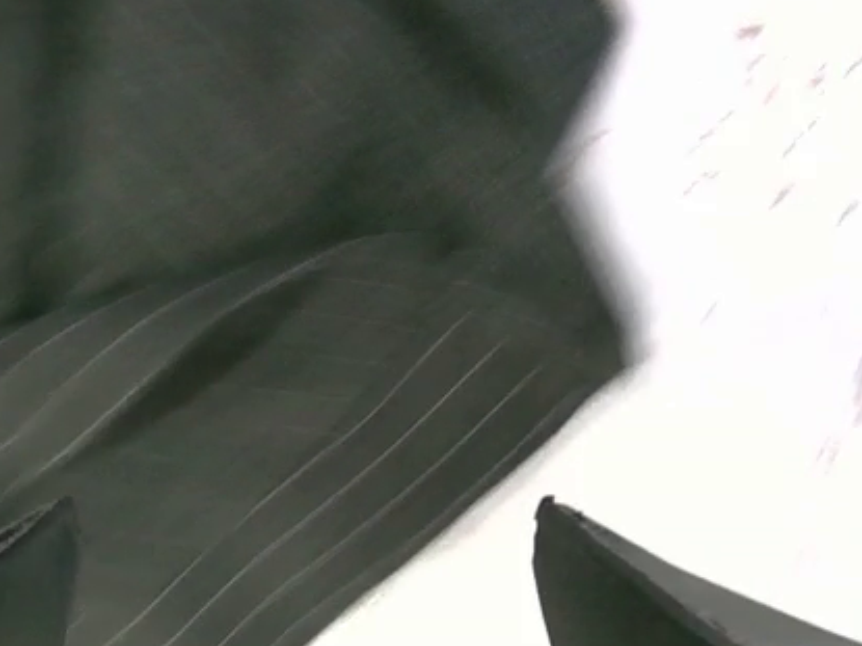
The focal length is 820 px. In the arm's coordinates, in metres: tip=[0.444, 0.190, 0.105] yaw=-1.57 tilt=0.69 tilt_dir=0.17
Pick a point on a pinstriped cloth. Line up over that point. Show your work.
Pinstriped cloth: at (158, 223)
Going straight down, the gripper lands at: (351, 422)
Offset right in the image ≈ -0.057 m
Offset up in the image ≈ 0.059 m
Image right, in the arm's axes = (cos(yaw), sin(yaw)) = (cos(-1.57), sin(-1.57)) = (0.001, -1.000)
Image up, in the arm's axes = (-sin(yaw), cos(yaw)) = (1.000, 0.001)
Move = offset right × image right + offset up × image up = -0.057 × (0.001, -1.000) + 0.059 × (1.000, 0.001) = (0.059, 0.057) m
New position = tip + move = (0.444, 0.190) + (0.059, 0.057) = (0.503, 0.247) m
Distance to move = √(0.059² + 0.057²) = 0.082 m
Lined up already (within 0.02 m)? 0.082 ≥ 0.02, so no
